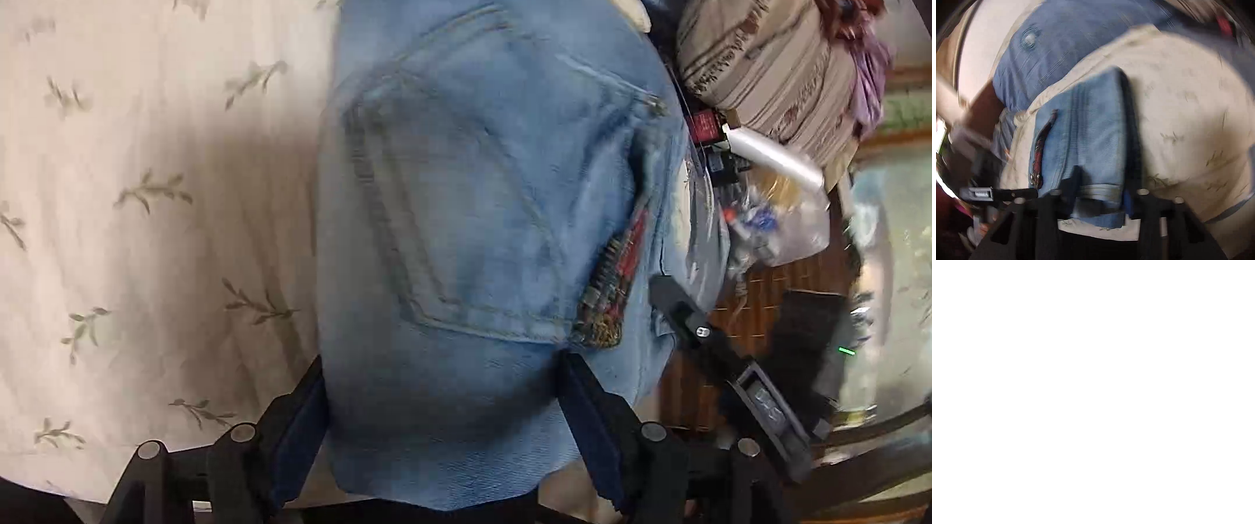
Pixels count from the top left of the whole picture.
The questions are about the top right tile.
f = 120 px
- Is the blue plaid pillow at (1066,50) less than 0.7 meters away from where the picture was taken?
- yes
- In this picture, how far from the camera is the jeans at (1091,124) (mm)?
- approximately 136 millimeters
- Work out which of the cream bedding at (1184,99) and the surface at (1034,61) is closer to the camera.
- the cream bedding at (1184,99)
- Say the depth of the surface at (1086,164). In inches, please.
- approximately 4.7 inches
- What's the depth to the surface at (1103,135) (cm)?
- approximately 12.2 centimeters
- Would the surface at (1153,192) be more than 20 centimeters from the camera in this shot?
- no
